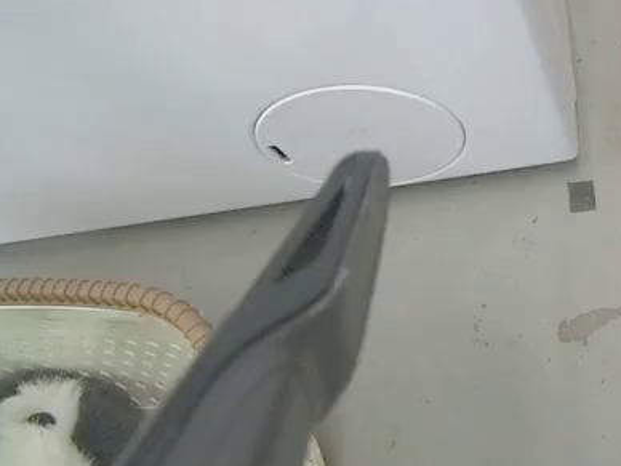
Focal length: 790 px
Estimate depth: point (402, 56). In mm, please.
About 381 millimetres
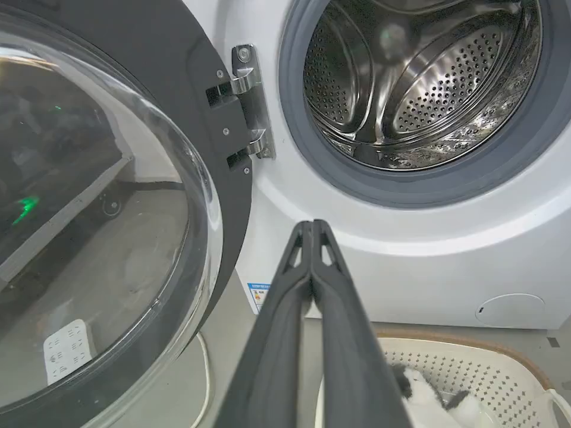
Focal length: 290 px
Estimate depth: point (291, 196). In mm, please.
About 468 millimetres
